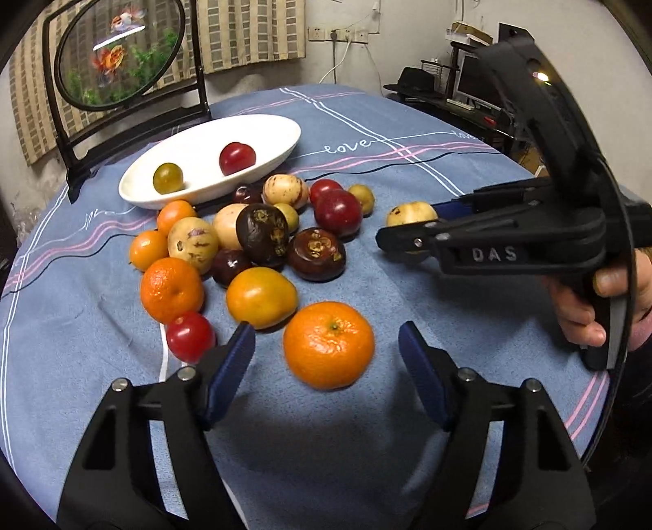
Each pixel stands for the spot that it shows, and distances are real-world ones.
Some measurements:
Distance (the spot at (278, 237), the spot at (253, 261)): 1.0 inches
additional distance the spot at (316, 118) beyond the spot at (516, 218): 12.5 inches
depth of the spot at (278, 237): 6.8 inches
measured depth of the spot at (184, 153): 12.8 inches
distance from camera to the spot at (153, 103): 13.8 inches
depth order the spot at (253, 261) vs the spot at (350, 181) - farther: the spot at (350, 181)
